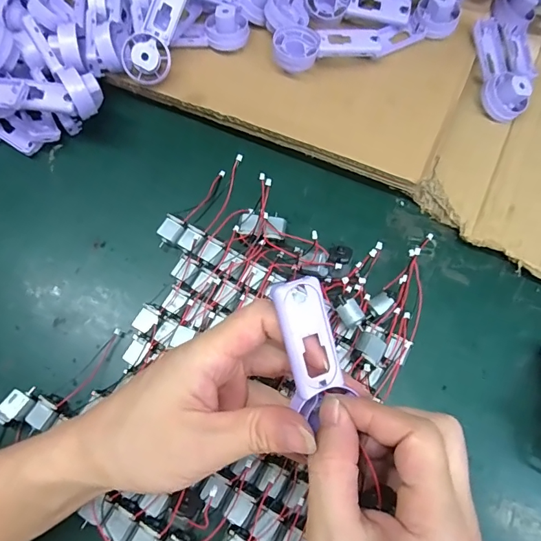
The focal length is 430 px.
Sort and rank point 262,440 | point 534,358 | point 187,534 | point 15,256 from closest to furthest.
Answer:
point 262,440 < point 187,534 < point 534,358 < point 15,256

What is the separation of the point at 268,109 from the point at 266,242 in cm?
11.5

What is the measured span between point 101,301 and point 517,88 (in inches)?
15.23

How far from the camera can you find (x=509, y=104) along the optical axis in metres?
0.37

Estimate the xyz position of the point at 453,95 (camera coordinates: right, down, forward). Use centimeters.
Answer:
(15.8, -15.1, 36.8)

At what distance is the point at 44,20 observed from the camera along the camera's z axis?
36.4 cm

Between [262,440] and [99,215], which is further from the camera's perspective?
[99,215]

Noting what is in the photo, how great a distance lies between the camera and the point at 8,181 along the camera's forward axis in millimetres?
377

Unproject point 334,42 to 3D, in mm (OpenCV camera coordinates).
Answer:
(54, -195, 364)

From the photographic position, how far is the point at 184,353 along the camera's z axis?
213 mm

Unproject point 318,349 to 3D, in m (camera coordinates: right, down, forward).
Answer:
(0.023, 0.039, 0.209)

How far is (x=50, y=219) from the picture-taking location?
36.6 cm

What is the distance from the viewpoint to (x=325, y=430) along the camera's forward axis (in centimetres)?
19.9

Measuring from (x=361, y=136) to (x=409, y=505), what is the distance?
0.904 feet

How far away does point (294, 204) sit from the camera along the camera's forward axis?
363 millimetres

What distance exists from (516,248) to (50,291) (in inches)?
14.67

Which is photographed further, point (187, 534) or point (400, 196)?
point (400, 196)

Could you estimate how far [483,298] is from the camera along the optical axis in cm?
34.0

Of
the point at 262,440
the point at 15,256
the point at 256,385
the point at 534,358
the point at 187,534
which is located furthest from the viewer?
the point at 15,256

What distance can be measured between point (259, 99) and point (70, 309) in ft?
0.76

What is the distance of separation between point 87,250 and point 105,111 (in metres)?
0.14

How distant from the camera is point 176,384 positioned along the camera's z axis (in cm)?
20.5
